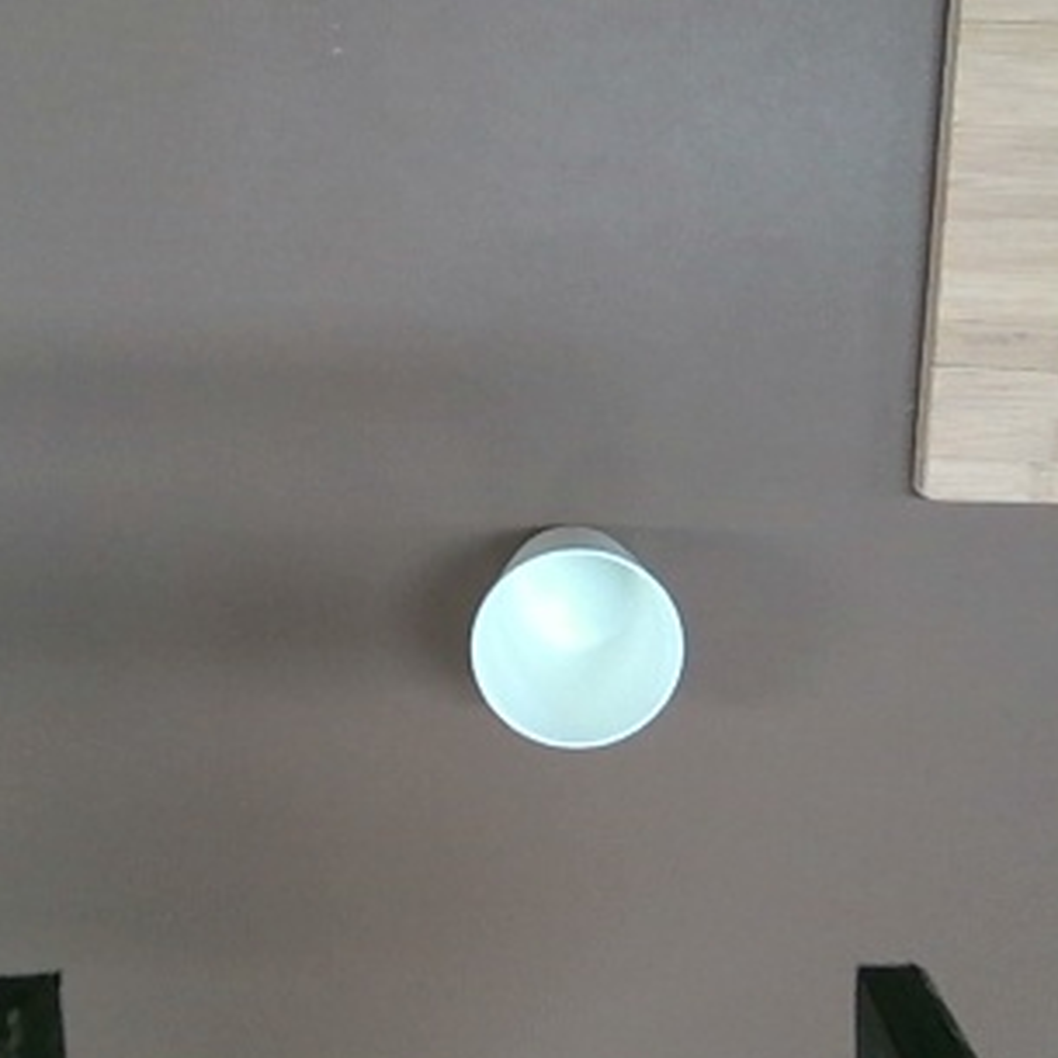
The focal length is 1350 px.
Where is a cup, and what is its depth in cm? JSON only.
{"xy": [577, 633], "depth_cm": 56.1}
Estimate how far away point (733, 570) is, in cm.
56.9
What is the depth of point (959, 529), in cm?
56.6
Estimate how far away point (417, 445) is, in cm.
55.7
